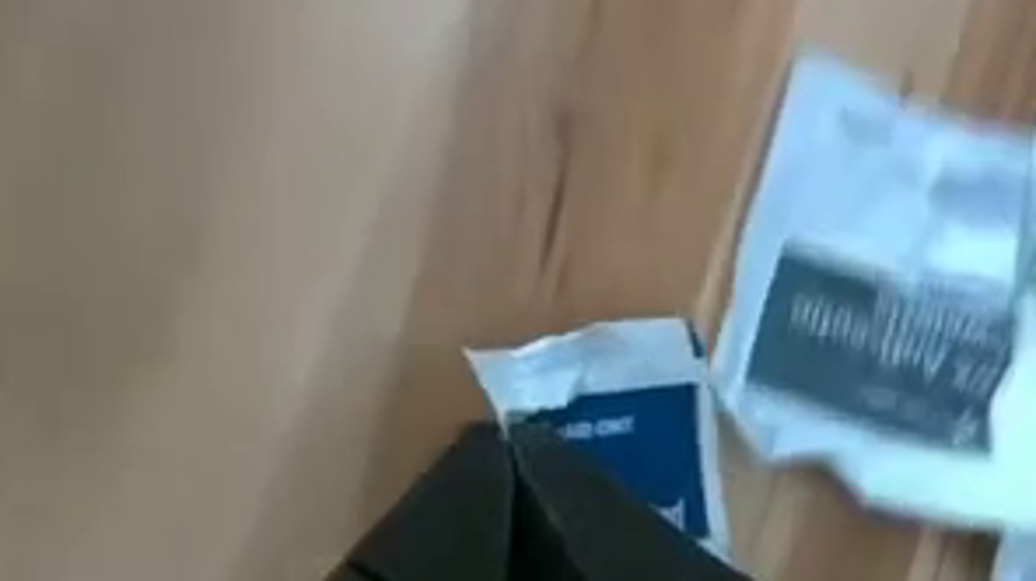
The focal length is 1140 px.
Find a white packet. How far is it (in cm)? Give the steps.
Position in the image: (883, 372)
Endpoints: (871, 505), (958, 119)
Apparent size = √((958 − 871)² + (505 − 119)²) = 396 px
True size ≈ 5.6 cm
Distance = focal length × true size ÷ apparent size = 1140 × 5.6 ÷ 396 = 16.1 cm
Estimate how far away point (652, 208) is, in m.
0.150
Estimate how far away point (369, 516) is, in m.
0.140
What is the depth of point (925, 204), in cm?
15.7
